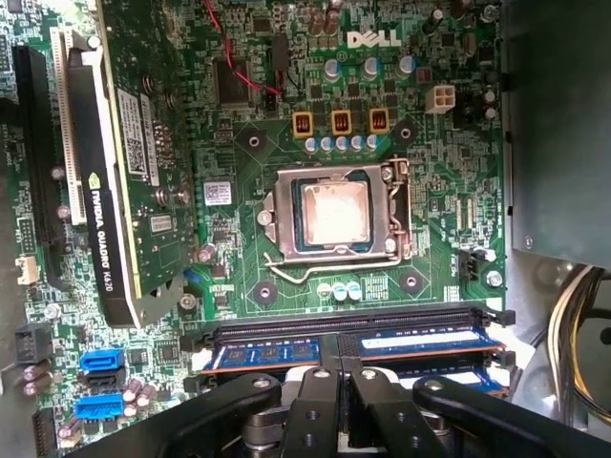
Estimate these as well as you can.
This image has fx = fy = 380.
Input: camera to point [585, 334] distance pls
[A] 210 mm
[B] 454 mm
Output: [A]
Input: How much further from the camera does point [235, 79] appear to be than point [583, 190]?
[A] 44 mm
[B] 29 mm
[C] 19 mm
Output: [B]
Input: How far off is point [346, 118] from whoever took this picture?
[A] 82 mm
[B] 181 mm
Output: [B]
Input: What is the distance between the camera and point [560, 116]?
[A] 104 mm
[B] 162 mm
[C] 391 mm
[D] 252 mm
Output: [B]
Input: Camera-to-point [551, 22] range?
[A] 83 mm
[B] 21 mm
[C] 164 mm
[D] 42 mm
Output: [C]
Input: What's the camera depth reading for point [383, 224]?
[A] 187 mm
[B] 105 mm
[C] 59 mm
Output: [A]
